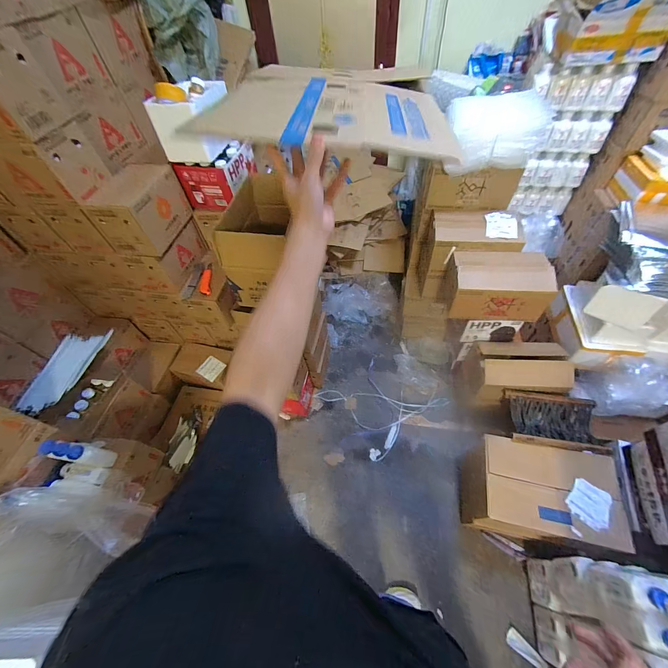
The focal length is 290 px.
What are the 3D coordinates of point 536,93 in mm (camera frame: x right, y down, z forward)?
(797, -950, 1133)

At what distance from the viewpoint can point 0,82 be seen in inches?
26.44

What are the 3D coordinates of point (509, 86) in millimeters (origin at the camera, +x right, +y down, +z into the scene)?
(776, -1097, 1273)

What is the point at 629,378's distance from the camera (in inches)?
43.28

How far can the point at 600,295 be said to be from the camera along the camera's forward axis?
103.8cm

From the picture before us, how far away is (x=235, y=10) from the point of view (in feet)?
5.143

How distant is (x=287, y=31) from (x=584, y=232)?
1883 mm

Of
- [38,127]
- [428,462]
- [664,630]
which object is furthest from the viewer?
[428,462]

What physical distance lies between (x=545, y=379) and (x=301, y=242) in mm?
1370

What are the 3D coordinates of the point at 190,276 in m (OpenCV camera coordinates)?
(-0.599, -0.240, 1.208)

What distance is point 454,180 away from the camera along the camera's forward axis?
114.6cm

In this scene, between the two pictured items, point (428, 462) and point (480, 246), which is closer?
point (480, 246)

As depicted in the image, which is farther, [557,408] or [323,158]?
[557,408]

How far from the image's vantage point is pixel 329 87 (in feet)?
1.923

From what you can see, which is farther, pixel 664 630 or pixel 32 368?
pixel 32 368

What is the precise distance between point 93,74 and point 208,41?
472mm

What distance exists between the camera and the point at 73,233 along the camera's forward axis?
39.81 inches

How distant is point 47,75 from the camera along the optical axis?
0.770m

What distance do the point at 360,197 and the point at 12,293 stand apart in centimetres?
165.5

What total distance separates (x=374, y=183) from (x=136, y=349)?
162.7 cm

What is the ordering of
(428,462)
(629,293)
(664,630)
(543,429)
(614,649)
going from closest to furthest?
(614,649), (664,630), (629,293), (543,429), (428,462)

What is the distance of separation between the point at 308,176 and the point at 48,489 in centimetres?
98.4

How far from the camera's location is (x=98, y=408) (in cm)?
106.2
